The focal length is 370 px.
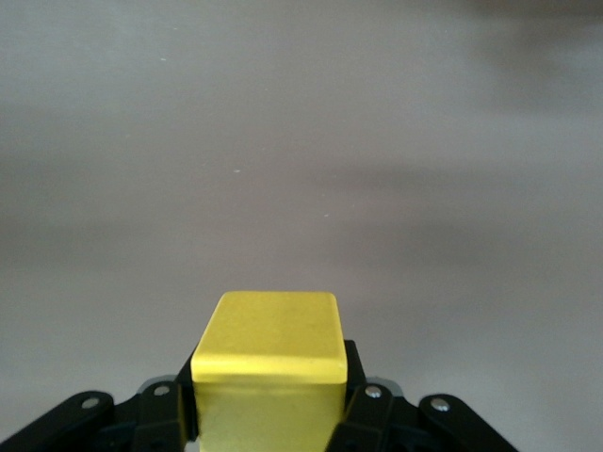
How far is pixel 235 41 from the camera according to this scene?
393 millimetres

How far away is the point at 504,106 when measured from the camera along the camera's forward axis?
1.438 ft

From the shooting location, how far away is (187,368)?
0.424 feet

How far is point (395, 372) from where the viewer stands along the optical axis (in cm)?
57.4

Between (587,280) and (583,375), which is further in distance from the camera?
(583,375)

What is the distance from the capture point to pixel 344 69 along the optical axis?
411mm

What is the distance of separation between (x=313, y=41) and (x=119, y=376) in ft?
1.748

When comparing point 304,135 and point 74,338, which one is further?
point 74,338

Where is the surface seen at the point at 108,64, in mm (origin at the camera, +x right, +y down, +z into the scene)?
(-212, -177, 392)

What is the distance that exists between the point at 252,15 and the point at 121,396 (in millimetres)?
561

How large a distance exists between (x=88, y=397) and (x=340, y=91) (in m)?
0.389

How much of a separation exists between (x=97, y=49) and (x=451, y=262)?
0.506 meters

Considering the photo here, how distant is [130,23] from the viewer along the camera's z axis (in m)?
0.380

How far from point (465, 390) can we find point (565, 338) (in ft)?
0.580

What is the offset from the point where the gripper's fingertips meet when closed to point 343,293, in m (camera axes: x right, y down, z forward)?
(0.067, 0.033, 0.352)

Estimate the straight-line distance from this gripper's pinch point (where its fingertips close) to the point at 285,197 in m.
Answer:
0.312

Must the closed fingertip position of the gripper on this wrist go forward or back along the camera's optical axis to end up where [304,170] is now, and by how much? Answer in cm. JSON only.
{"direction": "forward", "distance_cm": 28.6}

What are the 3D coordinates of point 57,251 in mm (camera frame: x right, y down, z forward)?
(-317, 31, 464)

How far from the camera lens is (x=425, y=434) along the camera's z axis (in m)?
0.102

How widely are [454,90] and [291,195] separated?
0.230 metres

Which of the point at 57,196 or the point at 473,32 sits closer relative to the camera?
the point at 473,32

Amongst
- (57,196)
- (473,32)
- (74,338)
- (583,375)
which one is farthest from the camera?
(583,375)

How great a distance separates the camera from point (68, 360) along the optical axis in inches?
20.63

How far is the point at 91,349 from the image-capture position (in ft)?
1.707

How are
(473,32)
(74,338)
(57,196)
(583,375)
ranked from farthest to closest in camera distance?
(583,375) → (74,338) → (57,196) → (473,32)

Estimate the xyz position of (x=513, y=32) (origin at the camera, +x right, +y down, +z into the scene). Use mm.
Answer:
(238, -221, 409)

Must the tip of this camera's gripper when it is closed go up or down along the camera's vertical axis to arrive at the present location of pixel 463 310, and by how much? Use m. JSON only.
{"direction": "down", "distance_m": 0.064}
